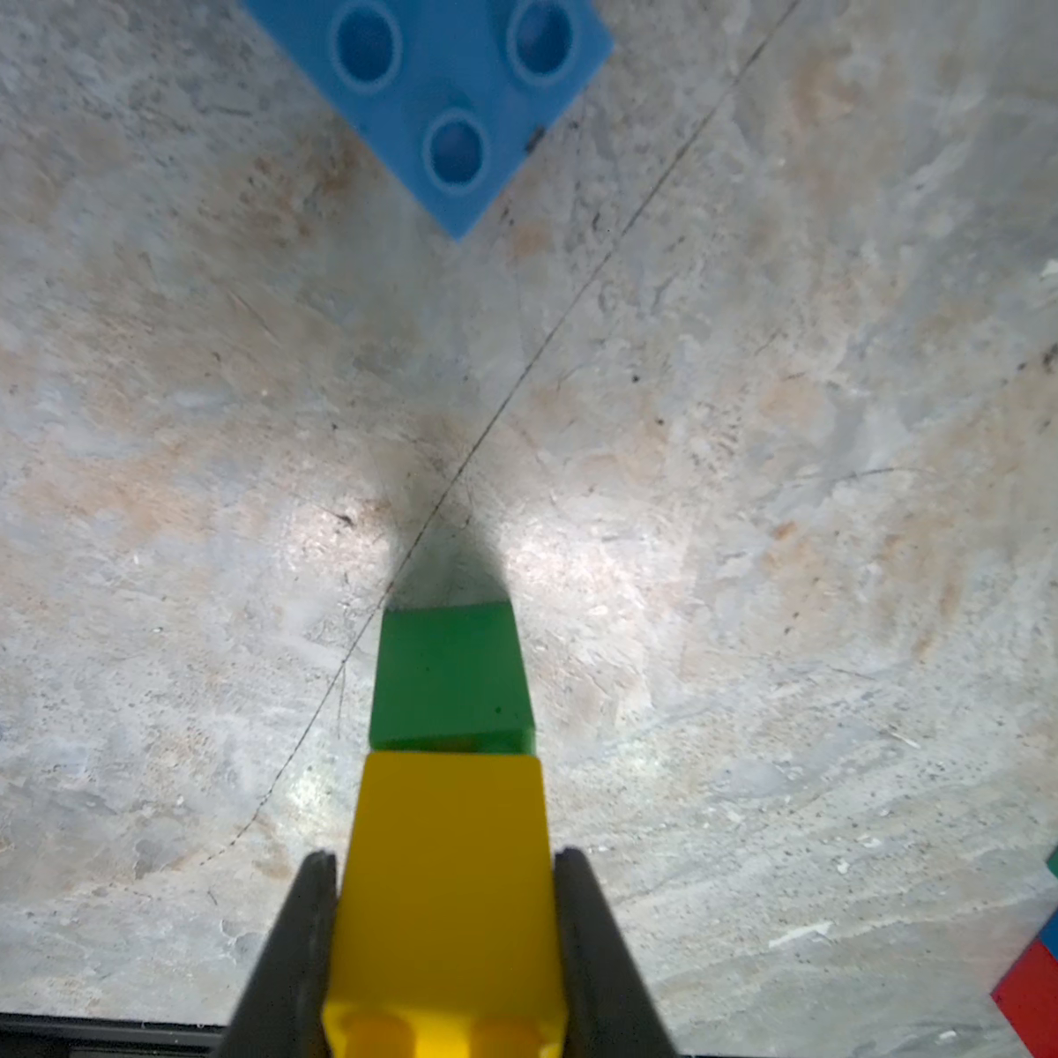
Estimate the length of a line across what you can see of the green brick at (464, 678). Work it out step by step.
Physical size ≈ 3.1 cm
Opposite edges: (376, 678), (525, 678)
Size in the image = 525 - 376 = 149 px
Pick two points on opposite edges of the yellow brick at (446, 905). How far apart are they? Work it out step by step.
Physical size ≈ 3.0 cm
Opposite edges: (339, 905), (554, 905)
Size in the image = 554 - 339 = 215 px
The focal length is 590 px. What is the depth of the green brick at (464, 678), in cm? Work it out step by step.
Distance = focal length * physical size / size in the image = 590 * 3.1 / 149 = 12.3 cm
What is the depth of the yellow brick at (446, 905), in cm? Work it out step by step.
Distance = focal length * physical size / size in the image = 590 * 3.0 / 215 = 8.2 cm
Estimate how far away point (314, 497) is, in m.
0.13
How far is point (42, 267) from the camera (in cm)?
10.8
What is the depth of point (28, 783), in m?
0.17
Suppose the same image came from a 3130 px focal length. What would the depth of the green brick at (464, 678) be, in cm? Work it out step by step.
Distance = focal length * physical size / size in the image = 3130 * 3.1 / 149 = 65.1 cm
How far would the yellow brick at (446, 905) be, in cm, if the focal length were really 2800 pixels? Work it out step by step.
Distance = focal length * physical size / size in the image = 2800 * 3.0 / 215 = 39.1 cm
